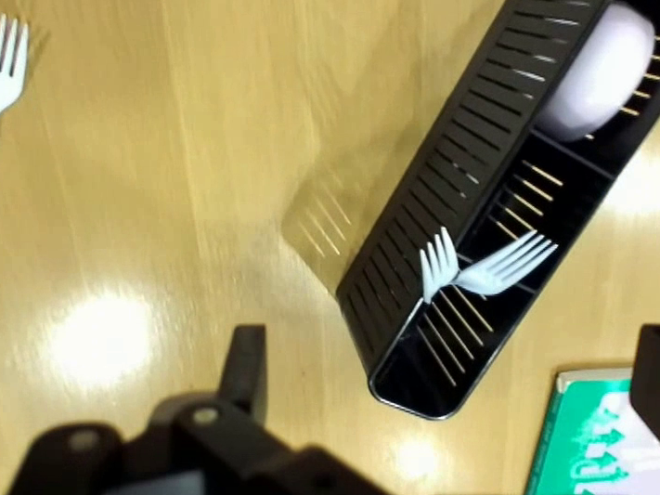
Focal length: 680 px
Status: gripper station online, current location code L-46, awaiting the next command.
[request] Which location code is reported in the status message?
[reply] Location code L-46
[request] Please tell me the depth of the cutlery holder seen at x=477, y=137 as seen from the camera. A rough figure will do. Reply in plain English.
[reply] 382 millimeters or so.
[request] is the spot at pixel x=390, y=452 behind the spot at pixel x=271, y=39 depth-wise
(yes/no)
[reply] Yes.
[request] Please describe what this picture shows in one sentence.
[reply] A black slotted container holding white forks and a rounded white object stands on a wooden table, with another fork and a green-and-white item nearby and dark gripper parts at the edges.
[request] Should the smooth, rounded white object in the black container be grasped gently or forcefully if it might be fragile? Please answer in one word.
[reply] Gently
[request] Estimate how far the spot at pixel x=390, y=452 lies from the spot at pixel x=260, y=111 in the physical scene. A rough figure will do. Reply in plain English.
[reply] They're about 291 millimeters apart.
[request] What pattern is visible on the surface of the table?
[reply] The table has a light wood-grain pattern.
